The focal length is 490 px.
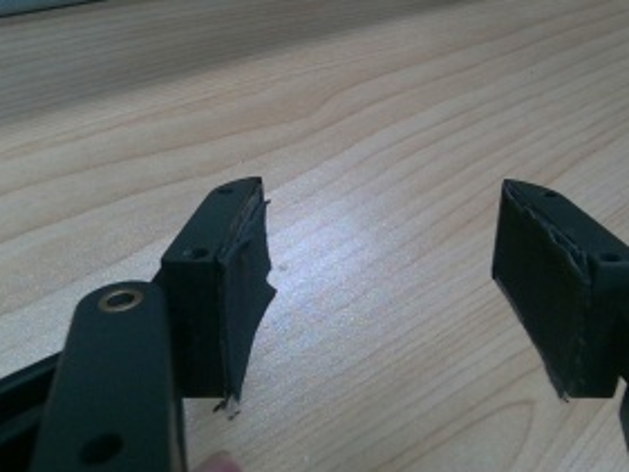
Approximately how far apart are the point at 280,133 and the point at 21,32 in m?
0.091

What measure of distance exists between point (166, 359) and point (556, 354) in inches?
2.56

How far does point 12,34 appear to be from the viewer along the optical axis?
16.4 centimetres

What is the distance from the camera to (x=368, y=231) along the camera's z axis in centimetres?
15.9

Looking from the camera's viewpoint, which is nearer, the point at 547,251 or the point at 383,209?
the point at 547,251

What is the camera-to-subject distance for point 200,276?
7.9cm

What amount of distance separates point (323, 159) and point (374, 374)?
7.5 centimetres

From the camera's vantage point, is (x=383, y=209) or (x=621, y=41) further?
(x=621, y=41)

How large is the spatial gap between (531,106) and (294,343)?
15.7 centimetres

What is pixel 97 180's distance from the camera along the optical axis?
0.146 meters

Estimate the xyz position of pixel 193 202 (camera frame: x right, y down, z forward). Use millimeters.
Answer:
(-36, -10, 150)

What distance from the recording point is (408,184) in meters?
0.173

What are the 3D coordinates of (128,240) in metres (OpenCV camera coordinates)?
(-0.052, 0.001, 0.140)

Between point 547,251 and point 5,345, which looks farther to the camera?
point 5,345

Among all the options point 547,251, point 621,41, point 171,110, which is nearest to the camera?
point 547,251

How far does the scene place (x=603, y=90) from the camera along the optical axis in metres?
0.232

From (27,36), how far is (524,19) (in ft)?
0.744

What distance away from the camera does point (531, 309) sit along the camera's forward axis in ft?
0.300

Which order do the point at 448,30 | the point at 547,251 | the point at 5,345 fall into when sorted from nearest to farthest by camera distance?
the point at 547,251
the point at 5,345
the point at 448,30

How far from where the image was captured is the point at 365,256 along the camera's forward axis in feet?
0.508

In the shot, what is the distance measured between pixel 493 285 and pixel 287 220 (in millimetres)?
73

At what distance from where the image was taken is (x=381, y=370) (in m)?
0.138

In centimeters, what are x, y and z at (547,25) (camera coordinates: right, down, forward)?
(12.5, -11.3, 24.7)
